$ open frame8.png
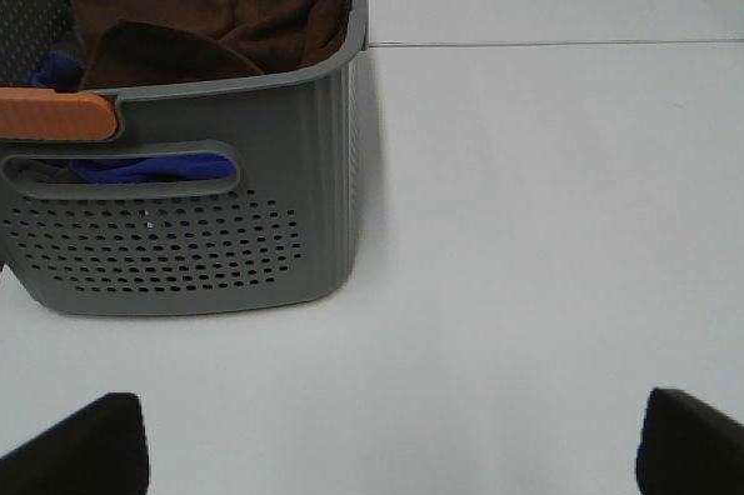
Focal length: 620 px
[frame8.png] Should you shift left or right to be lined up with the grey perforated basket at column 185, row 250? Left.
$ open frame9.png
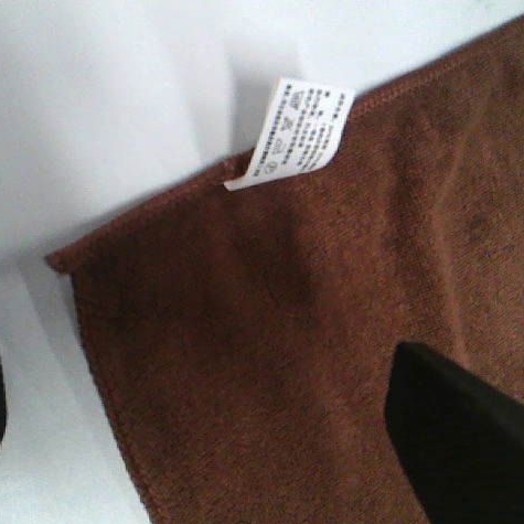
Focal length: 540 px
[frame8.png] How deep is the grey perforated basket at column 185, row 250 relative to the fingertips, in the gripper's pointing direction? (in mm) 265mm.
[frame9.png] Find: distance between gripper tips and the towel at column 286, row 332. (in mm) 42mm.
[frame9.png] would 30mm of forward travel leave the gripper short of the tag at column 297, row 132 Yes.
